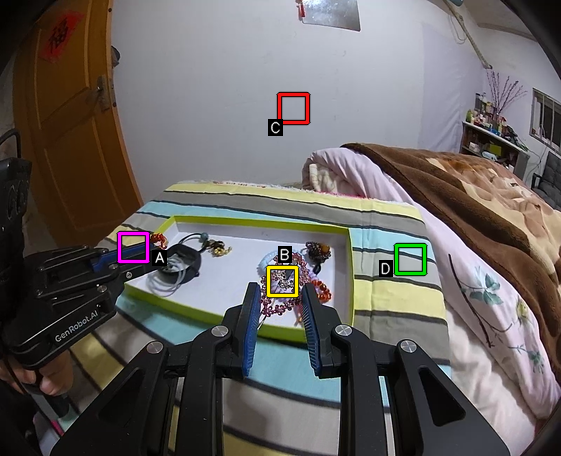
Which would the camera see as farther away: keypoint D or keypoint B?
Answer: keypoint D
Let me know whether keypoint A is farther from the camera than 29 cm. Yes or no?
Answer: no
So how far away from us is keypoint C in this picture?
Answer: about 112.2 cm
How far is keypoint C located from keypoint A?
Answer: about 125.5 cm
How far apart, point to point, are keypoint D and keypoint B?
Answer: about 22.0 cm
